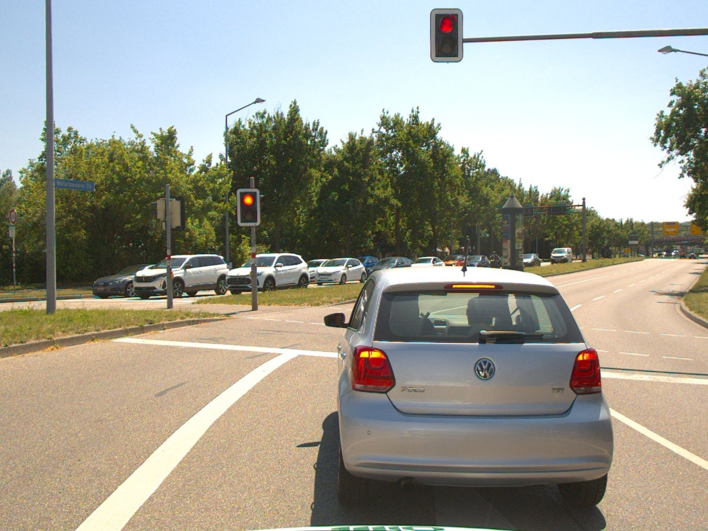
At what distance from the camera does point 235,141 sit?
1733 inches

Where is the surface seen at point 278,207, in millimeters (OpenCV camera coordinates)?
(-4802, -3469, 45078)

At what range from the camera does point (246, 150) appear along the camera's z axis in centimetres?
4351

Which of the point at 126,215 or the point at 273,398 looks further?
the point at 126,215

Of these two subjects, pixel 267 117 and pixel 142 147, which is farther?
pixel 267 117

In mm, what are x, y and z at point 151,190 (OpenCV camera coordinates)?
(-10137, -3569, 35801)

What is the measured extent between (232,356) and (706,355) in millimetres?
7975

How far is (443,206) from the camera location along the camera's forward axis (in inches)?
2820

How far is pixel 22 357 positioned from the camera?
10843mm

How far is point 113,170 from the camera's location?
127 feet

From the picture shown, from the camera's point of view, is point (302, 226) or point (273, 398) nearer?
point (273, 398)

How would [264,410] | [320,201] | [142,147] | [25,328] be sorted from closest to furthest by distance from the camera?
[264,410], [25,328], [142,147], [320,201]

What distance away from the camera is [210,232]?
157 feet

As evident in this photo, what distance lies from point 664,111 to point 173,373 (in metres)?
33.2

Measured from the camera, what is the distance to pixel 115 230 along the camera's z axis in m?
41.7

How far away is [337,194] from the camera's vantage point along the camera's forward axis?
5709cm

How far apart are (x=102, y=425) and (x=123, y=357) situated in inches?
176

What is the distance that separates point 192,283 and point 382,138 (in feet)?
119

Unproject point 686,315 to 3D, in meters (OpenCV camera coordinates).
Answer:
(9.42, 1.35, 20.30)

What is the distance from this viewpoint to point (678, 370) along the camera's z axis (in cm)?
1032

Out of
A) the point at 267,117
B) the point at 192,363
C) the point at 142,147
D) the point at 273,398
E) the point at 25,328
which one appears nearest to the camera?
the point at 273,398

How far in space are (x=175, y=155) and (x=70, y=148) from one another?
5422 millimetres

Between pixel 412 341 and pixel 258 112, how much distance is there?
1665 inches
